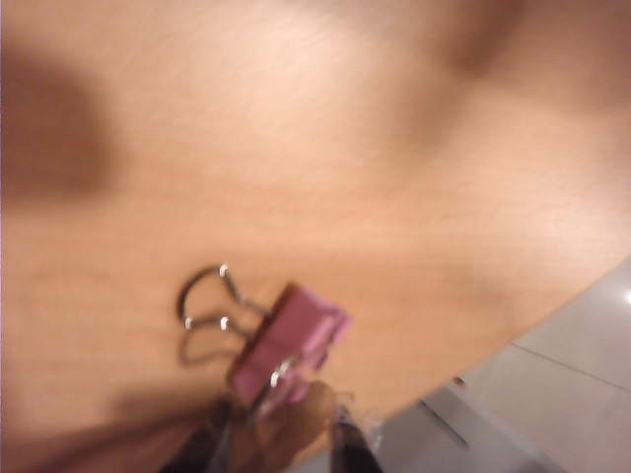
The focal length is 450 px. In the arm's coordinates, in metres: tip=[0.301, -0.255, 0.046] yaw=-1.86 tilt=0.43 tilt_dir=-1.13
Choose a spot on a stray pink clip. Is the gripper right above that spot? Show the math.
Stray pink clip: pixel (289, 340)
Spot straight below the gripper: (269, 390)
Error right in the image ≈ 0.004 m
Error up in the image ≈ 0.014 m
Image right, in the arm's axes = (cos(yaw), sin(yaw)) = (cos(-1.86), sin(-1.86)) = (-0.285, -0.958)
Image up, in the arm's axes = (-sin(yaw), cos(yaw)) = (0.958, -0.285)
Move = error right * image right + error up * image up = 0.004 * (-0.285, -0.958) + 0.014 * (0.958, -0.285) = (0.012, -0.008) m
Goal = tip + move = (0.301, -0.255) + (0.012, -0.008) = (0.313, -0.263) m
Length of the move = sqrt(0.012^2 + (-0.008)^2) = 0.014 m
Lined up (within 0.02 m)? 0.014 < 0.02, so yes
